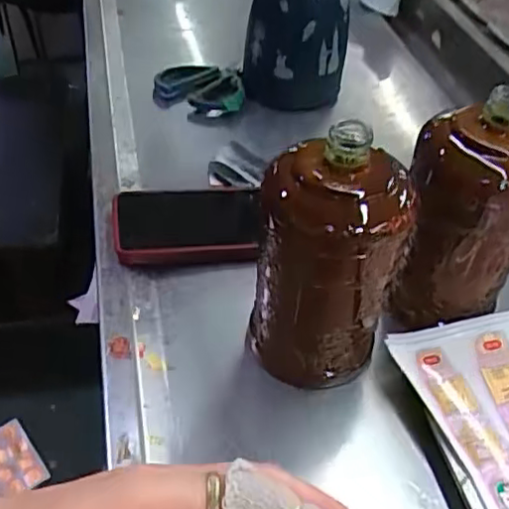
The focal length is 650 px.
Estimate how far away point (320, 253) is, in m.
0.375
